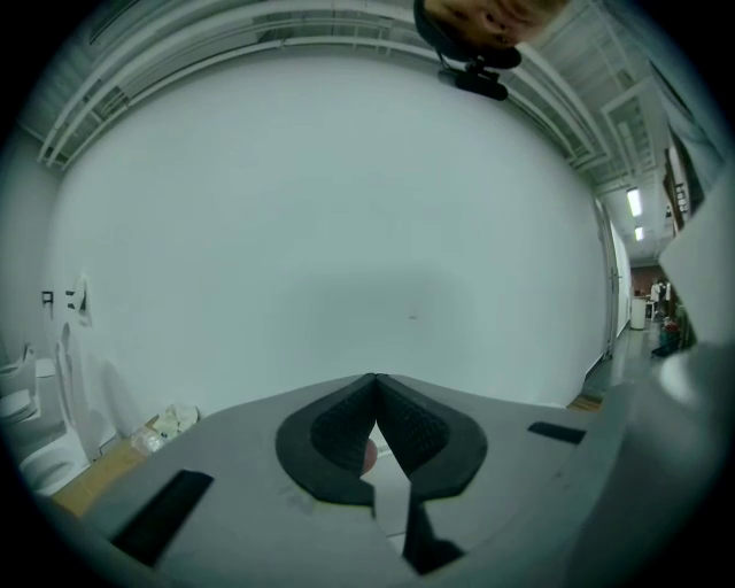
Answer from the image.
Input: From the camera, how far is the surface at [224, 271]? Round it.
Output: roughly 41 cm
Input: Which of the surface at [275, 208] and the surface at [465, 240] is the camera farther from?
Output: the surface at [465, 240]
Input: How far away from the viewer does the surface at [320, 246] sit? Round it.
Output: roughly 47 cm
Input: Which is the far one, the surface at [240, 389] or the surface at [455, 380]?
Output: the surface at [455, 380]
Input: Guess how far the surface at [349, 310] is from the lens. Round it.
Output: roughly 47 cm
Input: Quick check: how far is the surface at [465, 240] from the surface at [224, 271]? Round it.
Output: roughly 78 cm
Input: Determine the distance from the surface at [455, 380] to the surface at [240, 389]. Round it.
Output: roughly 69 cm
